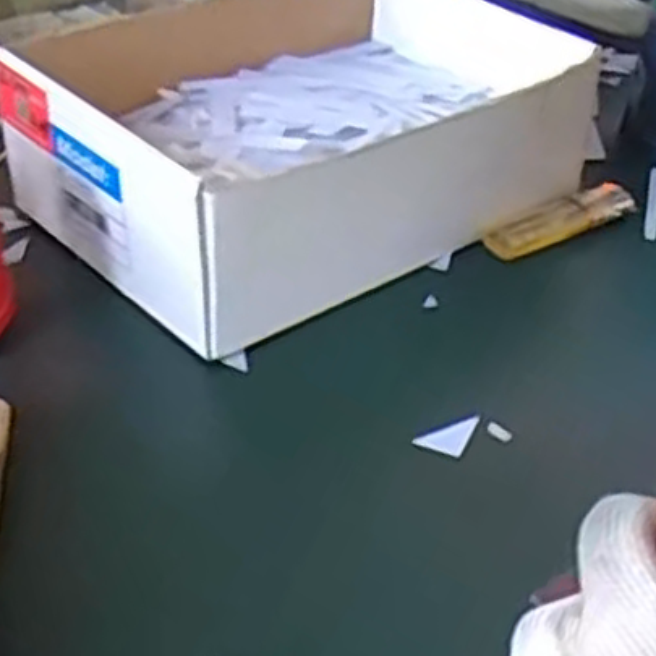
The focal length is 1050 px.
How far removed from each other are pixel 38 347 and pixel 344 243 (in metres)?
0.134

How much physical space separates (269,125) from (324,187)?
9.8 centimetres

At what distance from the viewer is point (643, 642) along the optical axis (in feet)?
0.625

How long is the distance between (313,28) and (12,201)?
20.3 cm

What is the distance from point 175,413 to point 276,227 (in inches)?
3.26

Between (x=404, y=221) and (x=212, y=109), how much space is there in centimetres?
11.9

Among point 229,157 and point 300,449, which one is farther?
point 229,157

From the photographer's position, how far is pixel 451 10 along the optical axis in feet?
1.902

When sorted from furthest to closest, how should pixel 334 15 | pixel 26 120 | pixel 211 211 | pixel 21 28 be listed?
1. pixel 21 28
2. pixel 334 15
3. pixel 26 120
4. pixel 211 211

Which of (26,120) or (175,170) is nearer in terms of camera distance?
(175,170)

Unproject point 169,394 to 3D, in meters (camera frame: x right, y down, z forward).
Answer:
(-0.062, 0.026, 0.417)

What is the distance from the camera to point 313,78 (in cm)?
55.8

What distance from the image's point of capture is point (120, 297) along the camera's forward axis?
466 millimetres

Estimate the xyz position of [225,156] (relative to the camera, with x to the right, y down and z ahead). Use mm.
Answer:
(-46, -78, 480)

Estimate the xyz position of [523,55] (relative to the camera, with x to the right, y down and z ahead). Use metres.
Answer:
(0.104, -0.144, 0.546)

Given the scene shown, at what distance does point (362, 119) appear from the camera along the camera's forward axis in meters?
0.515

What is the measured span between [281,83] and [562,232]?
0.549ft

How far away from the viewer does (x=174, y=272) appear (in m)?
0.424

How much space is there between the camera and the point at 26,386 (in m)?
0.413

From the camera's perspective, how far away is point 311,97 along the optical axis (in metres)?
0.531

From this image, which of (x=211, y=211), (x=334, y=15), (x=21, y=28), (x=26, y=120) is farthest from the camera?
(x=21, y=28)

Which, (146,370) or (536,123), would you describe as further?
(536,123)

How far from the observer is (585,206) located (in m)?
0.517
